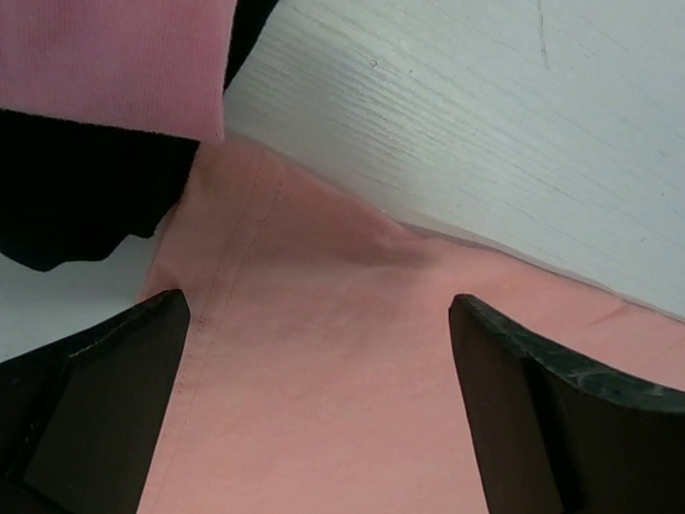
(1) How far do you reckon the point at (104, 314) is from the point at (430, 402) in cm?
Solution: 13.1
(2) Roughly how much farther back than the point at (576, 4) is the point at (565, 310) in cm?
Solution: 5.3
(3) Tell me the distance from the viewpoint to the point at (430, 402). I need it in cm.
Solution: 20.4
